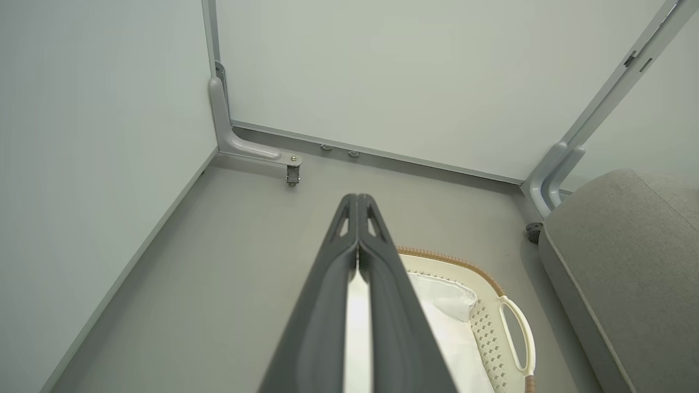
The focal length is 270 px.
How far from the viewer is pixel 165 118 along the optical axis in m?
0.438

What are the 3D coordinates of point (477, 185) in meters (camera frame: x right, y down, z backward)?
(0.439, -0.006, -0.915)

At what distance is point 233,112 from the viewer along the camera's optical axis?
746 millimetres

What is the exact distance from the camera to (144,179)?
1.371 feet

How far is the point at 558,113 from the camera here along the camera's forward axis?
27.74 inches

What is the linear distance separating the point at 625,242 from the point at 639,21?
1.664 ft

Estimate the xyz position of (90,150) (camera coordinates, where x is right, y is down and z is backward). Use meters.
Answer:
(-0.315, -0.045, -0.308)

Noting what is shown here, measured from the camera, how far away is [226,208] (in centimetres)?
64.1

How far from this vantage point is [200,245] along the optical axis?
558 mm

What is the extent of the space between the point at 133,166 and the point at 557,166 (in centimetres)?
105.6

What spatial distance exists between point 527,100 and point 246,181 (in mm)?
775

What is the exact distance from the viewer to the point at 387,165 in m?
0.899

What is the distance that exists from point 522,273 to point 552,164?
35.7 cm

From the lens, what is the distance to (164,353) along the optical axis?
409mm

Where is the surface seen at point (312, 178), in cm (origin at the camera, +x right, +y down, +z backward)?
(-11.0, -2.8, -77.9)

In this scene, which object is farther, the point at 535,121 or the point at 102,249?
the point at 535,121

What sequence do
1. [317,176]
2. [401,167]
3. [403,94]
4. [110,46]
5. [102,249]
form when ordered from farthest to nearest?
[401,167] > [317,176] > [403,94] > [102,249] > [110,46]

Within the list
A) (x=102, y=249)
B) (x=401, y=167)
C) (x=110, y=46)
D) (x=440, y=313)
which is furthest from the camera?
(x=401, y=167)

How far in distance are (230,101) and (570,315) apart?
97.1 cm

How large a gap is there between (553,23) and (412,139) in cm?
40.9

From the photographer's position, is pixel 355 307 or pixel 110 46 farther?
pixel 355 307

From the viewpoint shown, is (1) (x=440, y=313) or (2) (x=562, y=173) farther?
(2) (x=562, y=173)

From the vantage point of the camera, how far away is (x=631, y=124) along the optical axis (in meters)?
0.709
